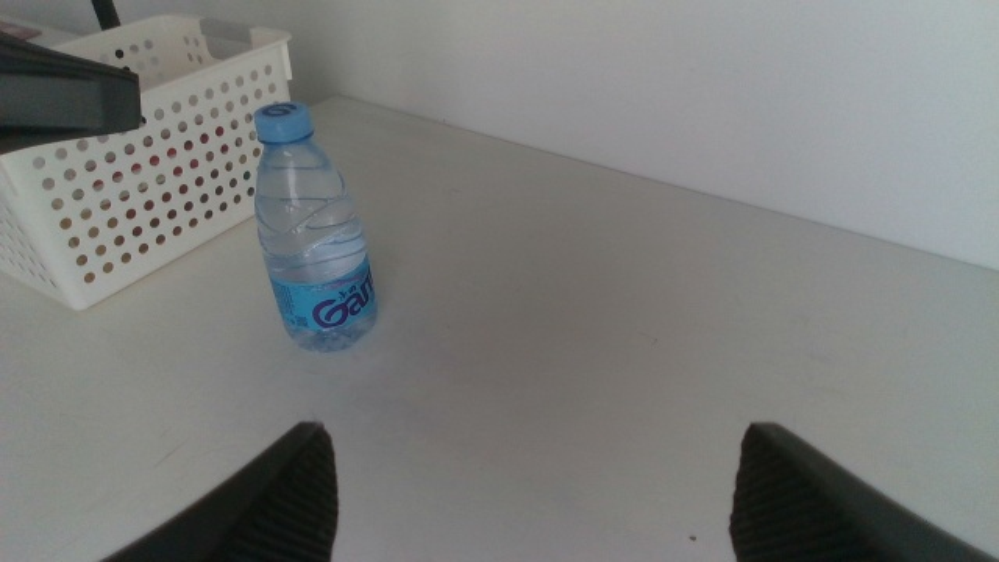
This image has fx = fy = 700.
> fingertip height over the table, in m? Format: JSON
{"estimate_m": 0.211}
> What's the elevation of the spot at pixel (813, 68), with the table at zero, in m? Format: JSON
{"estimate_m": 0.134}
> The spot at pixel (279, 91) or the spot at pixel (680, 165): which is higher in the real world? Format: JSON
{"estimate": "spot at pixel (279, 91)"}
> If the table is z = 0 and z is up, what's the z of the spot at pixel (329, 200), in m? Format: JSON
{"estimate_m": 0.110}
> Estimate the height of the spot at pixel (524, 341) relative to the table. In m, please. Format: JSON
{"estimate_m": 0.000}
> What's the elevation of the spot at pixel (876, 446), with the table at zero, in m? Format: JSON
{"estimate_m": 0.000}
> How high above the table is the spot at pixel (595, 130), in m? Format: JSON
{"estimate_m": 0.050}
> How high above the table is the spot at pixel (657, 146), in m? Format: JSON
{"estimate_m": 0.047}
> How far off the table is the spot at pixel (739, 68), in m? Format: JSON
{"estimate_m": 0.126}
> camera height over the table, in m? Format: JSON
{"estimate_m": 0.304}
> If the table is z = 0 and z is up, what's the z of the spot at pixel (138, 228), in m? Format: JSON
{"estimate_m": 0.047}
